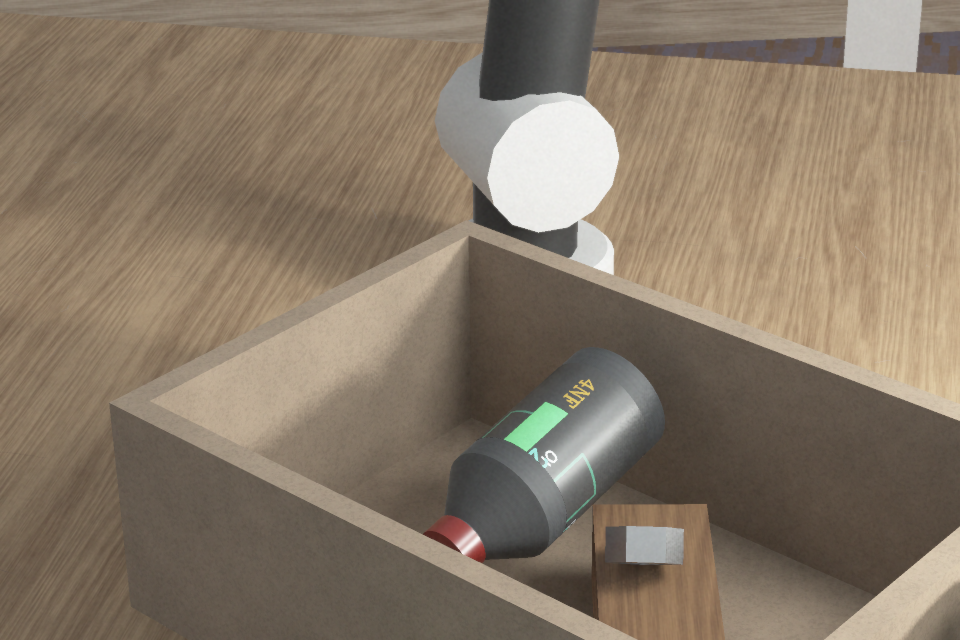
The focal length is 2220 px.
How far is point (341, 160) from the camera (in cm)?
160.3
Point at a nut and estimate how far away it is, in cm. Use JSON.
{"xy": [644, 545], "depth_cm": 103.8}
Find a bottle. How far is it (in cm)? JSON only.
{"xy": [549, 458], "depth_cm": 107.8}
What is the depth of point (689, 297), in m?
1.412
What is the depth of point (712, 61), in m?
1.760
